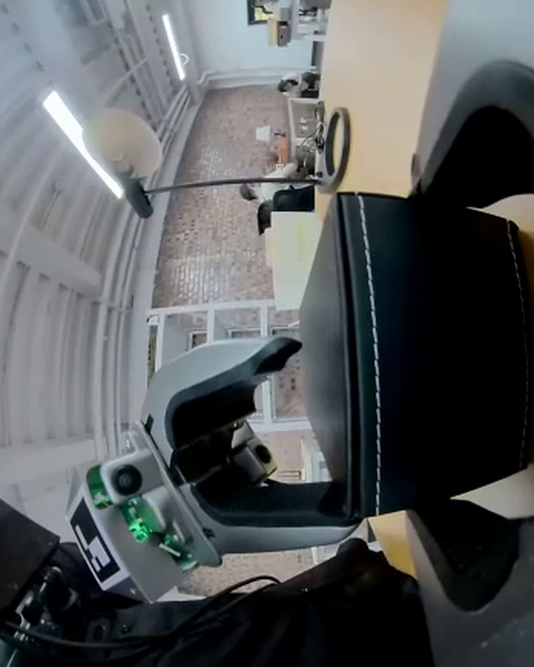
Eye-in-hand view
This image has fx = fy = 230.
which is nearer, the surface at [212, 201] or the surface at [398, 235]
surface at [398, 235]

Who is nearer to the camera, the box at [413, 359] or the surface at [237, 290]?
box at [413, 359]

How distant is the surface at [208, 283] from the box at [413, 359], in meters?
2.62

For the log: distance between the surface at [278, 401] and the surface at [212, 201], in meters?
2.52

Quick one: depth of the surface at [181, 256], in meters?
2.65

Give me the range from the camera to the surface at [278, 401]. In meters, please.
2.12

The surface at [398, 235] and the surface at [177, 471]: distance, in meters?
0.16

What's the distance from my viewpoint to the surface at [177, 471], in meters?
0.13

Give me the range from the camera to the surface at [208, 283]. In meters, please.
2.54

